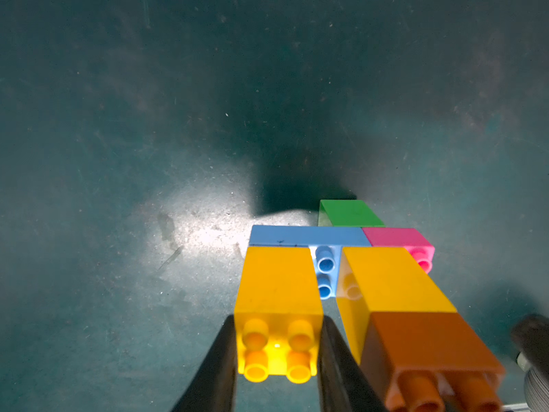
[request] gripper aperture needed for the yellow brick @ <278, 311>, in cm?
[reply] Approx. 3.1 cm
